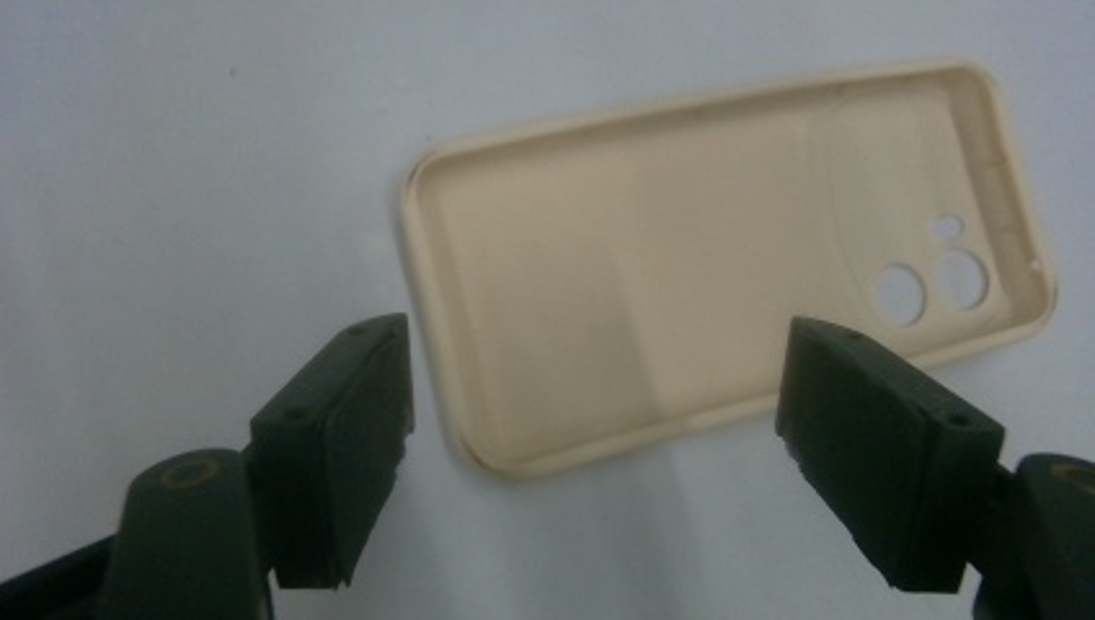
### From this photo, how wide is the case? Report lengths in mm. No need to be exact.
87 millimetres

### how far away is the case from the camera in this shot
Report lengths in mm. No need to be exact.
151 millimetres

